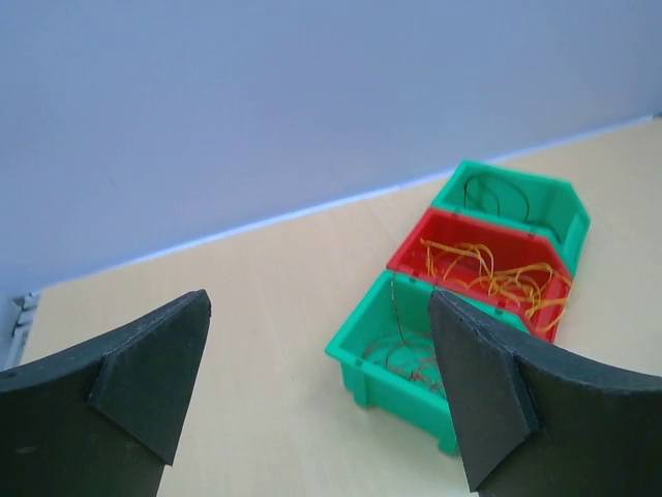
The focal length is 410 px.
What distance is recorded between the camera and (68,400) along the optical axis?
0.238 ft

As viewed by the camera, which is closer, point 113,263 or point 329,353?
point 329,353

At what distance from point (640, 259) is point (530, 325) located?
0.796 ft

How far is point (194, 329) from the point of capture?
0.137 metres

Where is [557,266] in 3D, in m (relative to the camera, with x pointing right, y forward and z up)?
(0.242, 0.435, -0.013)

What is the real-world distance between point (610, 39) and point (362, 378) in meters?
0.661

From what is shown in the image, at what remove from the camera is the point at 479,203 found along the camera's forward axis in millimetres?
590

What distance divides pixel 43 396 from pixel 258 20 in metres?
0.496

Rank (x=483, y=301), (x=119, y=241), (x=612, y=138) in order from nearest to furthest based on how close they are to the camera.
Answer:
(x=483, y=301) < (x=119, y=241) < (x=612, y=138)

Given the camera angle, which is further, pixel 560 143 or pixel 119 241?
pixel 560 143

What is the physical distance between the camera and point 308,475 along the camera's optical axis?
36.6cm

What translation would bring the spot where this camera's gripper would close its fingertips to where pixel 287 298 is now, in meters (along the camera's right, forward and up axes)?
(-0.055, 0.376, -0.041)

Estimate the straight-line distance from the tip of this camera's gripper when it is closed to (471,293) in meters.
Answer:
0.306

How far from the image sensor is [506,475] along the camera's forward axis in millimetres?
87

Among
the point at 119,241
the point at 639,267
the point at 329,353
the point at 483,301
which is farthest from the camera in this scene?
the point at 119,241

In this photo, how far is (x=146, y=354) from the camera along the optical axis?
102 millimetres

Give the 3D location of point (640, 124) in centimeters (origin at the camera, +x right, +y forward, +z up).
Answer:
(56.7, 74.0, 23.9)

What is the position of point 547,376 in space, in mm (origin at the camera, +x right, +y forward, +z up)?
(38, 70, -21)

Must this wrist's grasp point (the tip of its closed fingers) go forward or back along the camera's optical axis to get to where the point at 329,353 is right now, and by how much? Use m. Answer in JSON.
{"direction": "forward", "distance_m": 0.219}

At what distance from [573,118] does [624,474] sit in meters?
0.806

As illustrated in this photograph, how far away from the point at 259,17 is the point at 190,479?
1.620 ft

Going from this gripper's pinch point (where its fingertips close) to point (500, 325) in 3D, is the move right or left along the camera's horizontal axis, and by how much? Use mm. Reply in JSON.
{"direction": "right", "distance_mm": 49}

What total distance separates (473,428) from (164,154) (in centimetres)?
53.0

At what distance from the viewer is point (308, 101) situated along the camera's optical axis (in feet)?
1.792

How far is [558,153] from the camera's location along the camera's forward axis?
0.702m

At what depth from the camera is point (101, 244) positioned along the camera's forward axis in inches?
23.14
